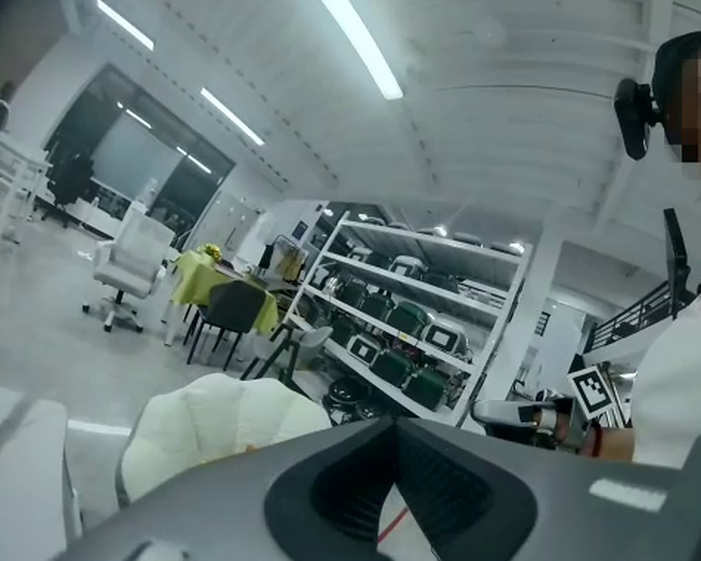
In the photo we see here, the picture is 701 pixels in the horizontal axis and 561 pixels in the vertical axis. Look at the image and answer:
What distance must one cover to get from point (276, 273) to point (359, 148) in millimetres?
3390

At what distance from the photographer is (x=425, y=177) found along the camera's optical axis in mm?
2412

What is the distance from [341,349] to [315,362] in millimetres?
623

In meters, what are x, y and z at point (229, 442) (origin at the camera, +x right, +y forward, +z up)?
(-0.513, 0.720, -0.616)

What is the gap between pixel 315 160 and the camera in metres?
3.458

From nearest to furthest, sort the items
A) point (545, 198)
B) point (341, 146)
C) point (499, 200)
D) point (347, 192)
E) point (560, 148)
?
point (560, 148), point (545, 198), point (499, 200), point (341, 146), point (347, 192)

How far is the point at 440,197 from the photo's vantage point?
2510 millimetres

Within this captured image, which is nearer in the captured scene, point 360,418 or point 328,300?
point 360,418

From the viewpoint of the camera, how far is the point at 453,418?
43.46 inches

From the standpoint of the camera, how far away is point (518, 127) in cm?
132.1

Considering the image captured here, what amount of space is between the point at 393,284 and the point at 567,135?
6.365 ft

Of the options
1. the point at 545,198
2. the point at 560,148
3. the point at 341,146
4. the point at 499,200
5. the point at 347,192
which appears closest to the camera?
the point at 560,148

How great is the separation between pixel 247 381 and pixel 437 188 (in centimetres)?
277.1

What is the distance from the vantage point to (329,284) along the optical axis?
7.424ft

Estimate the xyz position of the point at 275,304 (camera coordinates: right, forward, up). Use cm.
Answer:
(-75.7, 222.3, -23.1)

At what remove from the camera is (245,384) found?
0.894m

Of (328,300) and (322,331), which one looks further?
(328,300)

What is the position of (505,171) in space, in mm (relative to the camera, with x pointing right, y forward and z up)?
(1445, 1778, 1121)

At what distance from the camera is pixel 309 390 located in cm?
187.7

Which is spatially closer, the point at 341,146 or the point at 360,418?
the point at 360,418

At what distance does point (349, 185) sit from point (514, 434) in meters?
3.976

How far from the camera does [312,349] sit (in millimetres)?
1564

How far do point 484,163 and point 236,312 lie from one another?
2583mm
